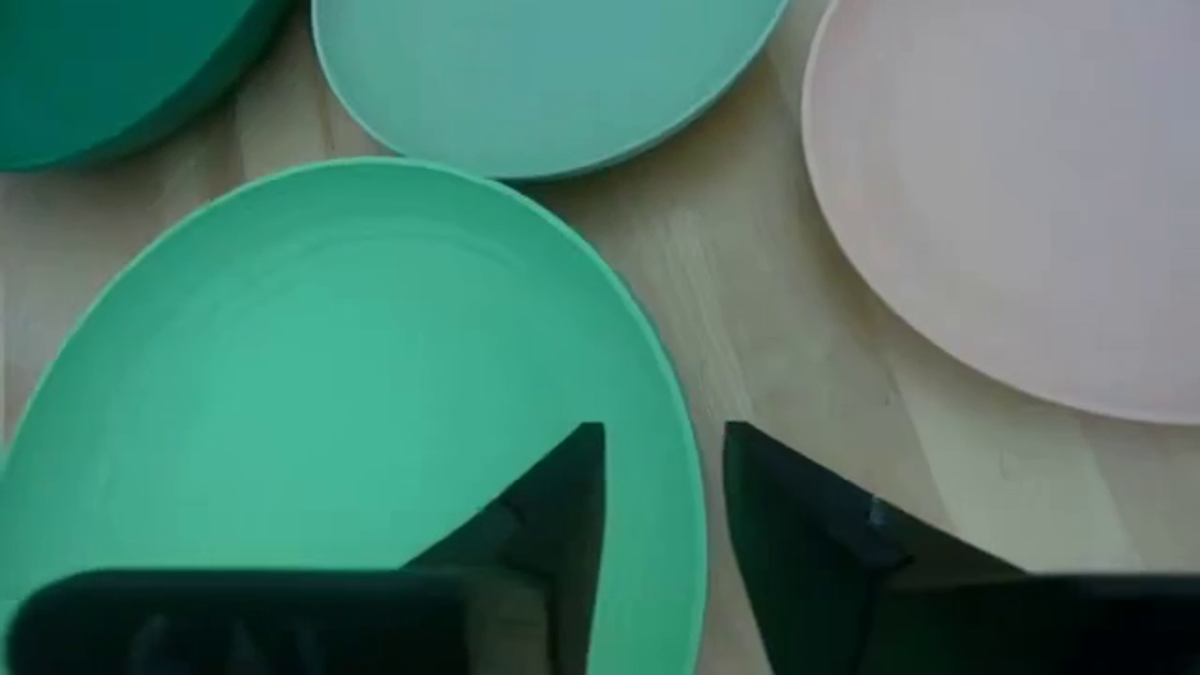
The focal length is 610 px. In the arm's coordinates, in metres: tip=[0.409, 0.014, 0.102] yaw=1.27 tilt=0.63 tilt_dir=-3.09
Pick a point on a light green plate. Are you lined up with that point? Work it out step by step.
Light green plate: at (372, 330)
Where the gripper would land if lowered straight down: (693, 459)
Error right in the image ≈ -0.120 m
Error up in the image ≈ 0.049 m
Image right, in the arm's axes = (cos(yaw), sin(yaw)) = (cos(1.27), sin(1.27)) = (0.296, 0.955)
Image up, in the arm's axes = (-sin(yaw), cos(yaw)) = (-0.955, 0.296)
Move = error right × image right + error up × image up = -0.120 × (0.296, 0.955) + 0.049 × (-0.955, 0.296) = (-0.082, -0.100) m
New position = tip + move = (0.409, 0.014) + (-0.082, -0.100) = (0.327, -0.086) m
Length of the move = √((-0.082)² + (-0.100)²) = 0.129 m
Lined up (within 0.02 m)? 0.129 ≥ 0.02, so no
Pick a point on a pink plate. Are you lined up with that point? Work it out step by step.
Pink plate: at (1002, 113)
Where the gripper would land if lowered straight down: (693, 459)
Error right in the image ≈ 0.102 m
Error up in the image ≈ 0.113 m
Image right, in the arm's axes = (cos(yaw), sin(yaw)) = (cos(1.27), sin(1.27)) = (0.296, 0.955)
Image up, in the arm's axes = (-sin(yaw), cos(yaw)) = (-0.955, 0.296)
Move = error right × image right + error up × image up = 0.102 × (0.296, 0.955) + 0.113 × (-0.955, 0.296) = (-0.078, 0.131) m
New position = tip + move = (0.409, 0.014) + (-0.078, 0.131) = (0.331, 0.145) m
Length of the move = √((-0.078)² + 0.131²) = 0.152 m
Lined up (within 0.02 m)? 0.152 ≥ 0.02, so no
